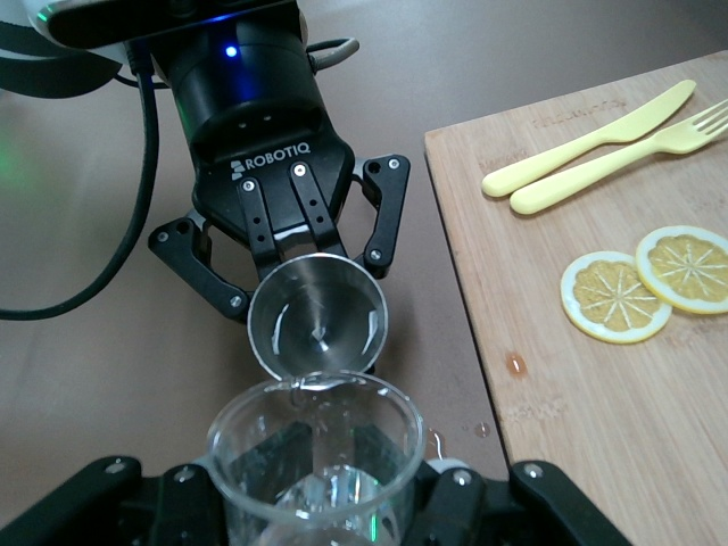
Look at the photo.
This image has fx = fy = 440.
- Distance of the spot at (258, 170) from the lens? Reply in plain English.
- Along the camera's viewing axis, the spot at (258, 170) is 217 millimeters out.
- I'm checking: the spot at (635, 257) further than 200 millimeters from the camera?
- yes
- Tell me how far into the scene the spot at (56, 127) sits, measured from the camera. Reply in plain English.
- The camera's distance to the spot at (56, 127) comes out to 578 millimeters.
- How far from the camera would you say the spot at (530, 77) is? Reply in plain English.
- From the viewpoint of this photo, the spot at (530, 77) is 398 millimeters away.
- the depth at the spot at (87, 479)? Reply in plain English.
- The spot at (87, 479) sits 98 millimeters from the camera.
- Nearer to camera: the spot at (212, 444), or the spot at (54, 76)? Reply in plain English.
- Of the spot at (212, 444) and the spot at (54, 76), the camera is closer to the spot at (212, 444).
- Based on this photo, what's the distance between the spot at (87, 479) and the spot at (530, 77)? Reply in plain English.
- The real-world distance between the spot at (87, 479) and the spot at (530, 77) is approximately 432 millimeters.
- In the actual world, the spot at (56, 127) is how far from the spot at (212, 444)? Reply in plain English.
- The vector from the spot at (56, 127) to the spot at (212, 444) has a length of 640 millimeters.
